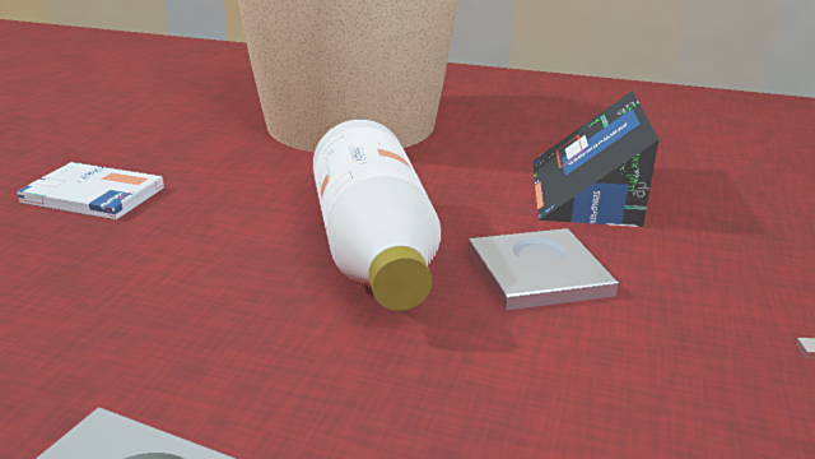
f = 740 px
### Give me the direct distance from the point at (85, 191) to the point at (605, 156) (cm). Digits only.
35.2

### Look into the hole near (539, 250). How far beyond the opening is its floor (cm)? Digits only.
0.3

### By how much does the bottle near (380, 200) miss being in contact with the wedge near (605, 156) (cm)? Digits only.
8.8

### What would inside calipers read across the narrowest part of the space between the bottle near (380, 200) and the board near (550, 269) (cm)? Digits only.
3.0

